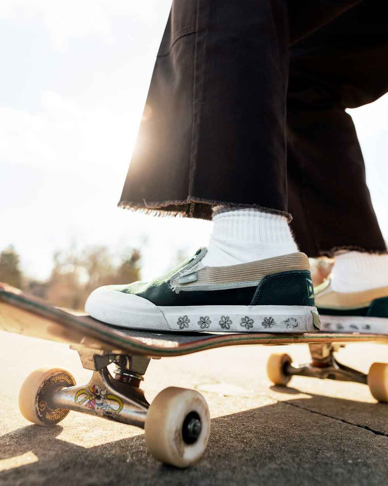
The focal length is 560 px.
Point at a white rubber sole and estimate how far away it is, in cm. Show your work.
Pixel: (199, 316)
Edges: (85, 308), (317, 324)
Span in pixels = √((317 - 85)² + (324 - 308)²) = 233 px
Actual span ≈ 23.2 cm
Depth = focal length · actual span / span in pixels = 560 · 23.2 / 233 = 55.8 cm
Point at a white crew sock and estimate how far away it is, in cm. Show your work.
Pixel: (248, 238)
Edges: (208, 244), (290, 231)
Span in pixels = √((290 - 208)² + (244 - 231)²) = 83 px
Actual span ≈ 8.9 cm
Depth = focal length · actual span / span in pixels = 560 · 8.9 / 83 = 60.0 cm
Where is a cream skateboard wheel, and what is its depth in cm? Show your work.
Pixel: (177, 426)
Edges: (174, 465), (181, 388)
Span in pixels = √((181 - 174)² + (465 - 388)²) = 77 px
Actual span ≈ 6.4 cm
Depth = focal length · actual span / span in pixels = 560 · 6.4 / 77 = 46.5 cm
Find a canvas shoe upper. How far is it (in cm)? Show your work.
Pixel: (215, 299)
Edges: (85, 306), (312, 293)
Span in pixels = √((312 - 85)² + (306 - 293)²) = 227 px
Actual span ≈ 23.0 cm
Depth = focal length · actual span / span in pixels = 560 · 23.0 / 227 = 56.7 cm
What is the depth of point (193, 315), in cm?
55.2
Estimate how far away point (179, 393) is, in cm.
47.0
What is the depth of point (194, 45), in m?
0.61
